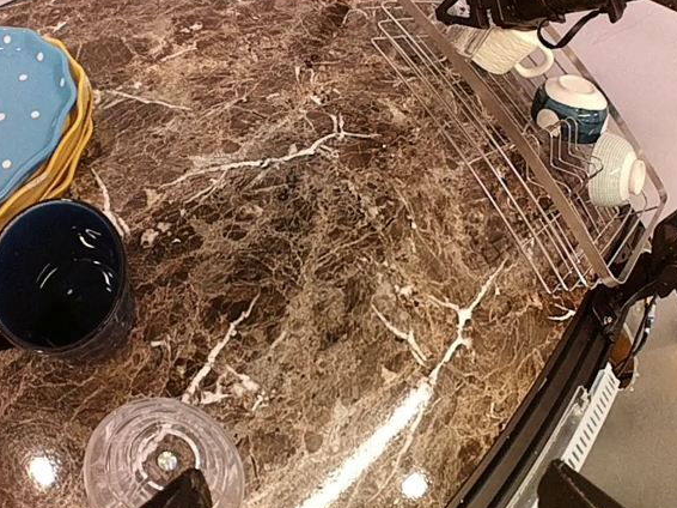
Answer false or true: in the wrist camera view, the gripper is to the left of the dark blue cup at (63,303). Answer: false
Would the dark blue cup survive a crop that discards everything to the right of the gripper? Answer: yes
